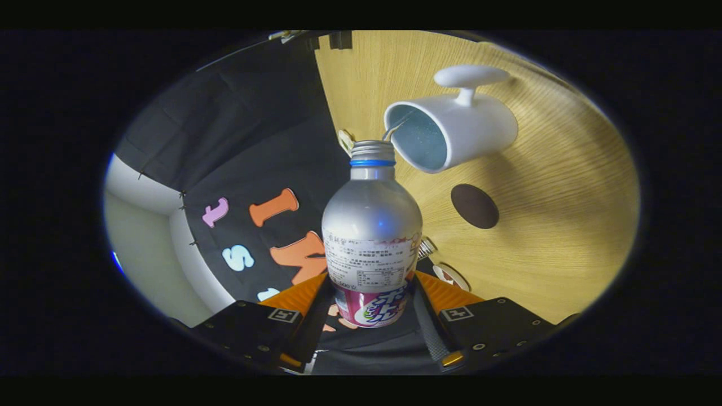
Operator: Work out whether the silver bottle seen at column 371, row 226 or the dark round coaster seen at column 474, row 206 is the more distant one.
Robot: the dark round coaster
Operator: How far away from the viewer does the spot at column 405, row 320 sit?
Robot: 68.8 cm
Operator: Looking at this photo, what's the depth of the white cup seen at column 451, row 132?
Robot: 7.7 cm
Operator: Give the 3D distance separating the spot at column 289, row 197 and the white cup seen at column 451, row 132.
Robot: 67.8 cm
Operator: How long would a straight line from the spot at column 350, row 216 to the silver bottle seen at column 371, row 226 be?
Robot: 1.2 cm
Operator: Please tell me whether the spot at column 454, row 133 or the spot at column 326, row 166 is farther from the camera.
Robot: the spot at column 326, row 166
